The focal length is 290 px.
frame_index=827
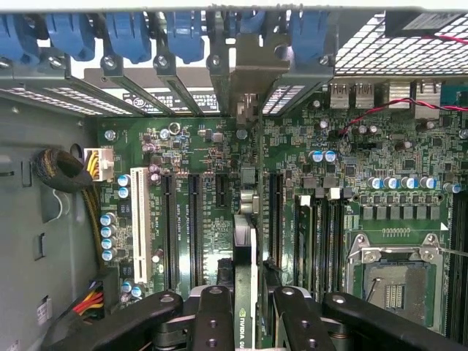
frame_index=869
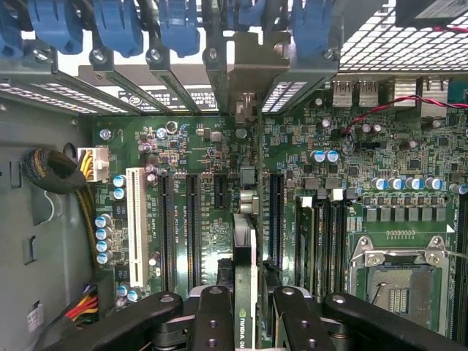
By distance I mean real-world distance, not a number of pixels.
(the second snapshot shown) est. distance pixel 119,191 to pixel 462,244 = 26.1cm
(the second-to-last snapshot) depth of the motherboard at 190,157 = 22.0cm
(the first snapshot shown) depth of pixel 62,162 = 17.1cm
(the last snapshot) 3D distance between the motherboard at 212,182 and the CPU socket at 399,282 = 16.1cm
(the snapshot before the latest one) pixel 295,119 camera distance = 21.8cm
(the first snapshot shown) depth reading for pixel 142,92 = 14.3cm
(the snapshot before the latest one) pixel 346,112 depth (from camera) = 21.5cm
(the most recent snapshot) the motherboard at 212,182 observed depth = 21.5cm
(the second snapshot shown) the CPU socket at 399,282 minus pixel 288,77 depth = 10.7cm
